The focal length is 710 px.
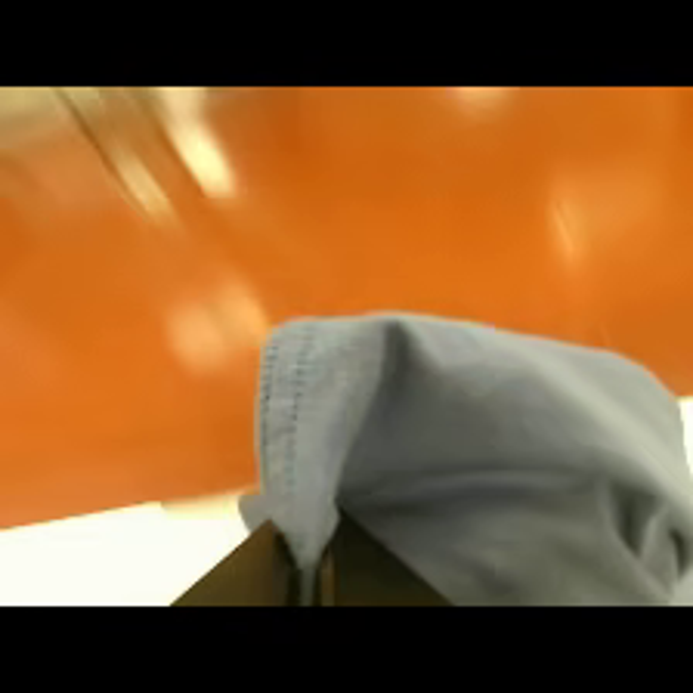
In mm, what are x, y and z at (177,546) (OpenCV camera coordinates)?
(-121, 158, 696)

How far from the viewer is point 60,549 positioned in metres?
0.740

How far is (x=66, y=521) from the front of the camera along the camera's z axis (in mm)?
755

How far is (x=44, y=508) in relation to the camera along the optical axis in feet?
2.444

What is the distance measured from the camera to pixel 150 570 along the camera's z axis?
69.1 centimetres

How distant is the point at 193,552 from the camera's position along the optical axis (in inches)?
27.05

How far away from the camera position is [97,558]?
72.0 centimetres

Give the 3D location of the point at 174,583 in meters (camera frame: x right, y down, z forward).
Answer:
(-0.120, 0.189, 0.675)

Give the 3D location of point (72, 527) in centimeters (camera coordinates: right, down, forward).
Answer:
(-24.2, 15.1, 75.1)

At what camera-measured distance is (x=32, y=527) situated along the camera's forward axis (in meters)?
0.764

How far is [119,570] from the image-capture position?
0.703m

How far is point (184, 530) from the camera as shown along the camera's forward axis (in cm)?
70.4
